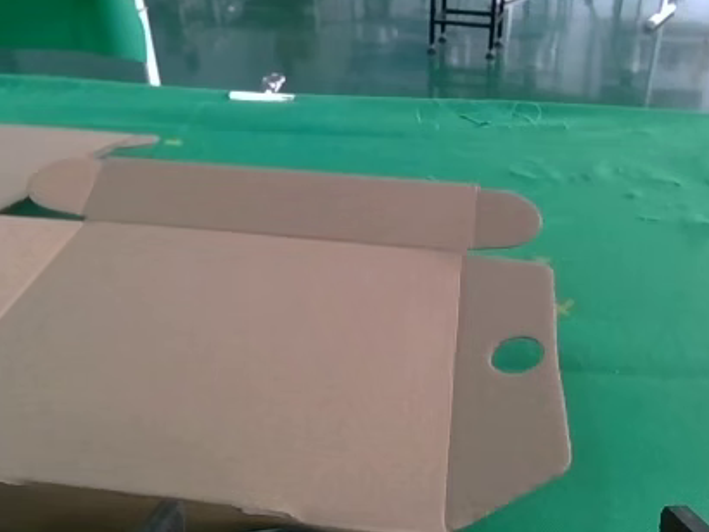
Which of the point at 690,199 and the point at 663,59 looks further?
the point at 663,59

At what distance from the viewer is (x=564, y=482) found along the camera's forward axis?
1.080 ft

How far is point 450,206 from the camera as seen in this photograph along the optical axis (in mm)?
409

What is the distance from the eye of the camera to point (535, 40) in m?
3.023

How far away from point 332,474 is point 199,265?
0.153 m

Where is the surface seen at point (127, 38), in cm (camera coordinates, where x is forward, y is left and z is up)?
(194.1, 64.3, 64.5)

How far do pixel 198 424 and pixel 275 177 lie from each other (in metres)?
0.180

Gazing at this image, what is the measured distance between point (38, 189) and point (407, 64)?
256.9 cm

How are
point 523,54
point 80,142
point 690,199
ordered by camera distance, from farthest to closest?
1. point 523,54
2. point 80,142
3. point 690,199

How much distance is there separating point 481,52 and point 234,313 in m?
2.835

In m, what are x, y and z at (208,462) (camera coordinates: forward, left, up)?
(0.281, 0.059, -0.079)

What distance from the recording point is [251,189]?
420 mm

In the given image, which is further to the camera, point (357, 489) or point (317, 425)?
point (317, 425)

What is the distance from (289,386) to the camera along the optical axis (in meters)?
0.311

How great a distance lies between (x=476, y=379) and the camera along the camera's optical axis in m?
0.314

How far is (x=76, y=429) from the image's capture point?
0.962 feet

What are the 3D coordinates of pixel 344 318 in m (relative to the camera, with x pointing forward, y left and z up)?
(0.345, 0.004, -0.026)

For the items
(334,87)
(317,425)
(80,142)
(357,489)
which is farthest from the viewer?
(334,87)

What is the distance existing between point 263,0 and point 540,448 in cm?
382.5

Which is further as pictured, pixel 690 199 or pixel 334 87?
pixel 334 87

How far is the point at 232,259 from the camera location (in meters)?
0.381

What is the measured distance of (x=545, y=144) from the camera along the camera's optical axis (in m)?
0.634

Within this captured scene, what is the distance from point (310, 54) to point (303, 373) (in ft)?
9.410
